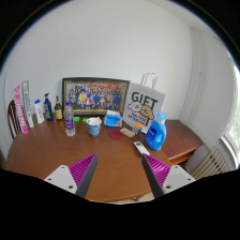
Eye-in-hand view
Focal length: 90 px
What's the depth to the counter at (64, 150) in millimeters? Roughly is fine. Just the number.
440
Compute the norm of the vector from the point at (82, 118) to the counter at (64, 150). [millimeters] Roughly is fine. Just the number.
379
Tell me the distance from the camera to the point at (157, 86). [millimeters] Roughly is fine. Just the number.
934
depth of the point at (82, 118)
[millimeters] Roughly is fine. Just the number.
770
